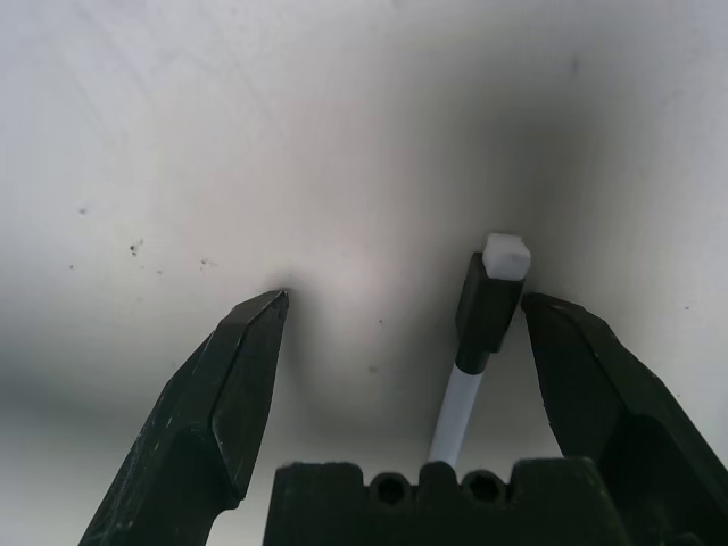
Taking depth into account, the black collar @ (476,341) and the surface at (379,238) are 0.035 metres apart.
Straight-line distance, the surface at (229,99) to the surface at (509,44): 0.056 metres.
The Euclidean distance from the surface at (263,141) to the surface at (559,208) measures 0.066 metres.
The segment joining the surface at (611,299) and the surface at (585,263) has a length of 0.013 metres.
The black collar @ (476,341) lies at roughly 0.109 metres from the camera.
From the look of it, the surface at (263,141) is 0.095 metres from the camera.
The z-distance from the camera to the surface at (559,208) is 0.098 metres.
